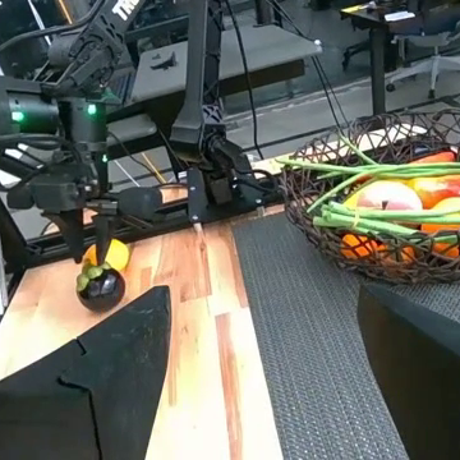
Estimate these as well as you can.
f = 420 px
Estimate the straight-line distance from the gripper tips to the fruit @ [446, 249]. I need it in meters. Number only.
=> 0.362
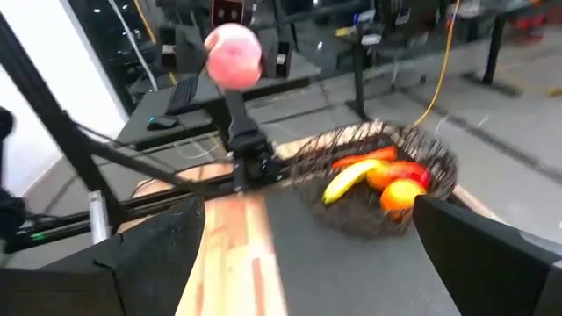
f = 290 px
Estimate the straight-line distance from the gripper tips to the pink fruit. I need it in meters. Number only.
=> 0.295
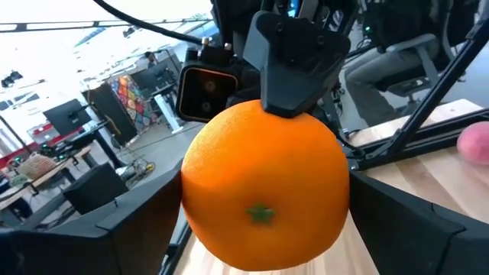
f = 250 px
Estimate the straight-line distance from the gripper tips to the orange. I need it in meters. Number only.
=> 0.021
